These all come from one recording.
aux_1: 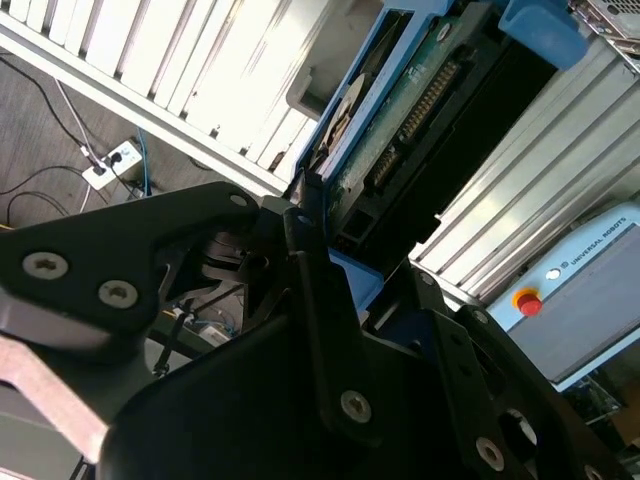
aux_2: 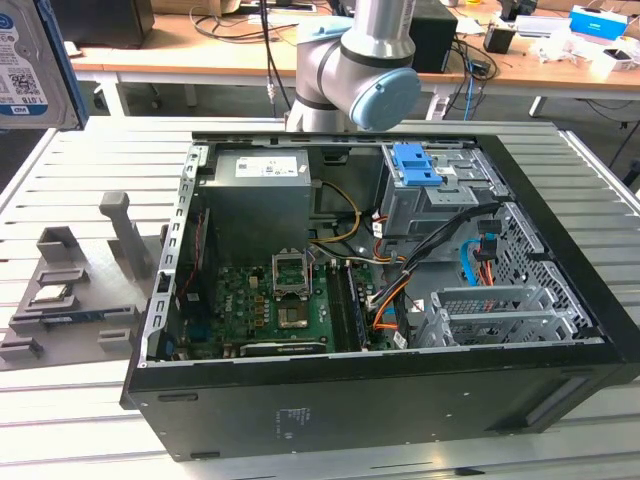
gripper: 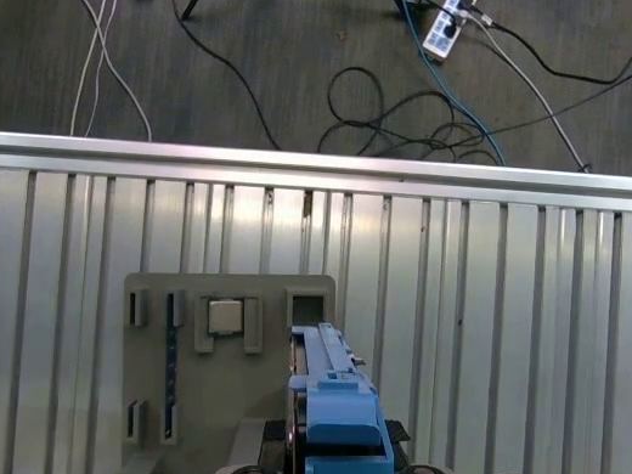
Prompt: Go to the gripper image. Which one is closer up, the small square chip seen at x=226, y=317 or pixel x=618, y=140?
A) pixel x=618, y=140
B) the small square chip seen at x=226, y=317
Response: B)

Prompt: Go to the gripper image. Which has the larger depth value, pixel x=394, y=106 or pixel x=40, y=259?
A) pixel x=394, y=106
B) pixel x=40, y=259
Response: A)

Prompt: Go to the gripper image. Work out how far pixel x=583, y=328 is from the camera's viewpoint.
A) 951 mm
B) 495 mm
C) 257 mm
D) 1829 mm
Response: B)

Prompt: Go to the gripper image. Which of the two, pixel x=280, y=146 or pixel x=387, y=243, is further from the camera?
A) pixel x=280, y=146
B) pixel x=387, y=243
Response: A)

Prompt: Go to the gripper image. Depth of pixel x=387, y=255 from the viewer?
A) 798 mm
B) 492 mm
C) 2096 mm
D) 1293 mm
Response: B)

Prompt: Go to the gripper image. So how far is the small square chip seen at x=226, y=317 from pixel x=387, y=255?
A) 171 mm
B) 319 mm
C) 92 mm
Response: A)

